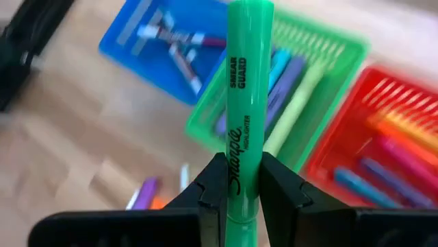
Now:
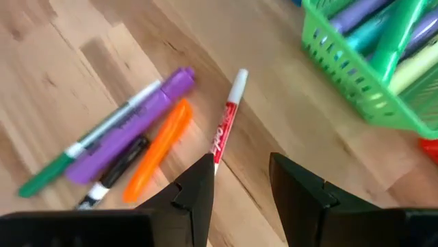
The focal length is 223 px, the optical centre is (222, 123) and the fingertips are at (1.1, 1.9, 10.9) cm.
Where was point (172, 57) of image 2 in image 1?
[142, 172]
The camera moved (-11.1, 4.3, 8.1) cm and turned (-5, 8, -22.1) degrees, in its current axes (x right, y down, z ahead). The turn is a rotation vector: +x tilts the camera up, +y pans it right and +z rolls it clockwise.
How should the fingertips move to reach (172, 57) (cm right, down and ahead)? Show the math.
Same point in image 1: (142, 172)
Lens distortion: small
Without the rotation = (142, 172) rotated by (5, -8, 22.1) degrees = (97, 113)
Parallax in x = 97 - 172 = -75 px
Pixels from centre = 97 - 222 = -125 px
Depth = (focal length * move right - pixels from centre * move ahead) / parallax = (223 * (-11.1) - (-125) * 8.1) / (-75) = (-2475.3 - (-1012.5)) / (-75) = -1462.8 / (-75) = 19.5 cm
Right of the camera = (x - centre x) * depth / focal length = (172 - 222) * 19.5 / 223 = -4.4 cm
Down from the camera = (y - centre y) * depth / focal length = (57 - 123) * 19.5 / 223 = -5.8 cm
From the fingertips = (right, down, depth) - fingertips = (-4.4, -5.8, 19.5) - (1.1, 1.9, 10.9) = (-5.5, -7.7, 8.6) cm
Is that point where the fingertips would close? no
